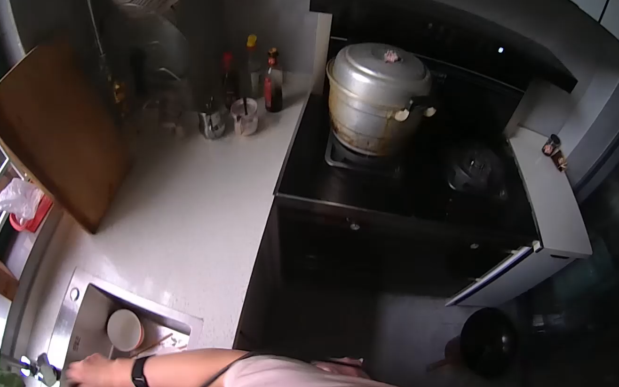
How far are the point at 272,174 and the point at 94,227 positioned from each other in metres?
0.581

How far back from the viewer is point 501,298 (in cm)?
114.3

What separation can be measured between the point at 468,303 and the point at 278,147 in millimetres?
1194

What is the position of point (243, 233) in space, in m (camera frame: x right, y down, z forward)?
(-0.171, 0.102, 0.732)

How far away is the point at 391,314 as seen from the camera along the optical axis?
4.460ft

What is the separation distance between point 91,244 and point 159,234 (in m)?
0.235

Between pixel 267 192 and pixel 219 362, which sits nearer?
pixel 219 362

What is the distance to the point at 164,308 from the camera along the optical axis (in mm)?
590

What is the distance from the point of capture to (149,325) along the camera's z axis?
2.418 ft

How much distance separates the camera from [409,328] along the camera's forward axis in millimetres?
1285

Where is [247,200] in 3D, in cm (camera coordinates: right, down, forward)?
(-17.3, 2.0, 79.5)

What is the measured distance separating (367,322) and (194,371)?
4.042ft

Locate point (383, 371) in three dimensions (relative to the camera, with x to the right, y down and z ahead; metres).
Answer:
(0.354, 0.874, 1.189)

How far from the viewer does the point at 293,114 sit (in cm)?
101.9

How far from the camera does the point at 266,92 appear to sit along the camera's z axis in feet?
3.157

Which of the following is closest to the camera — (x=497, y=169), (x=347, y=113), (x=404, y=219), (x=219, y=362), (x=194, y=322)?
(x=219, y=362)

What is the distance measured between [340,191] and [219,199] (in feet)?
1.380

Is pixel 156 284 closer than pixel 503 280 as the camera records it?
Yes

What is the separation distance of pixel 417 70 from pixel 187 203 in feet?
2.417

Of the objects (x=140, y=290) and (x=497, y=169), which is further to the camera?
(x=497, y=169)

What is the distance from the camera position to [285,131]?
958mm

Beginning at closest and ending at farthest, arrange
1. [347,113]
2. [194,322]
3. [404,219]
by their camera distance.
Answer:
[194,322], [347,113], [404,219]

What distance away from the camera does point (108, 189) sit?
0.745 meters
